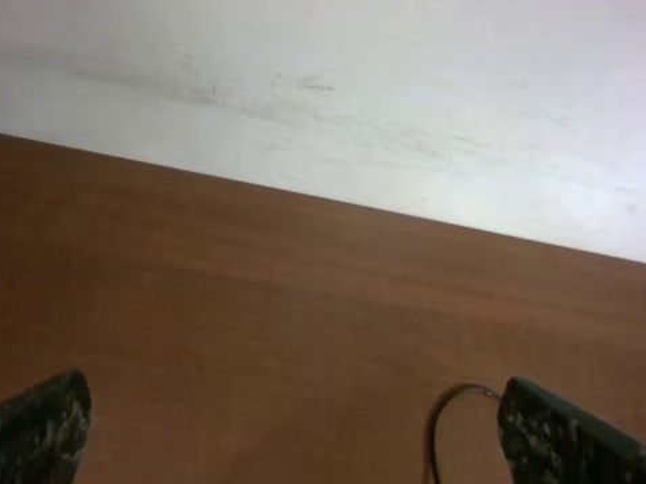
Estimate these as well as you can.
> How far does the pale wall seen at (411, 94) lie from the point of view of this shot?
484 millimetres
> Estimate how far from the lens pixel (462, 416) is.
480 millimetres
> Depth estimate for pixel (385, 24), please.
424 millimetres
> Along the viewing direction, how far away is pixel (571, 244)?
670 millimetres
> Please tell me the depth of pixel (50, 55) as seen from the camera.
468 millimetres
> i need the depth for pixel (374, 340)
510 millimetres
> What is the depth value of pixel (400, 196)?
613 millimetres
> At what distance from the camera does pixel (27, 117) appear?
538 millimetres
